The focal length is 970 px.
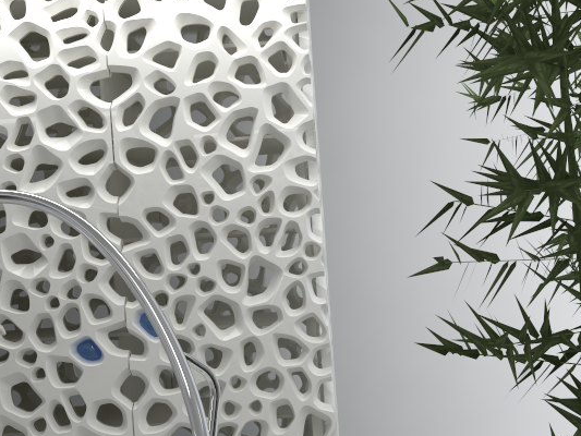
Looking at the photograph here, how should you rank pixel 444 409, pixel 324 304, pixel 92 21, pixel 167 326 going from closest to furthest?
pixel 167 326 < pixel 324 304 < pixel 92 21 < pixel 444 409

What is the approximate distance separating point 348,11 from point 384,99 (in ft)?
2.27

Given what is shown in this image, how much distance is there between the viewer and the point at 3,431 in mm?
4902

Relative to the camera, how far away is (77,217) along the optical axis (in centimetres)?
400

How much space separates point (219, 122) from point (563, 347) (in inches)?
136

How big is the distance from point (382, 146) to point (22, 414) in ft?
10.9

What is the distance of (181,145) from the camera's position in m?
4.87

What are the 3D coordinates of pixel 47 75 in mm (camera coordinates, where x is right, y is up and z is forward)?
(-1209, 707, 4902)

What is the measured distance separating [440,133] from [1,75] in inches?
130

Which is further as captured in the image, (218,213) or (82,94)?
(218,213)

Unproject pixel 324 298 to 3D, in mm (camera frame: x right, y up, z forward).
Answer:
(169, -400, 4808)

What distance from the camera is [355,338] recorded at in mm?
7011

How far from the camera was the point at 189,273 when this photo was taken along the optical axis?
483cm

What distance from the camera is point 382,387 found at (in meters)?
6.99

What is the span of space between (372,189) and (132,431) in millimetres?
2922

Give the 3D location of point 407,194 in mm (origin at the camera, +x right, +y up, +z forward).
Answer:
(851, 170, 7025)

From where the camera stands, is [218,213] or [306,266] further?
[218,213]

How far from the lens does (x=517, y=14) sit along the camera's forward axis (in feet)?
5.76

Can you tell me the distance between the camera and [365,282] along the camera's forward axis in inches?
276

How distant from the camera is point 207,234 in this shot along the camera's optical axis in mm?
5024

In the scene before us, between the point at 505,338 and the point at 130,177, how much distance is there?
3.40m

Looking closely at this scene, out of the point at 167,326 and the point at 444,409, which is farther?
the point at 444,409

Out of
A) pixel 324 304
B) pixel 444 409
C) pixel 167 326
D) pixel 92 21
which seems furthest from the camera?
pixel 444 409
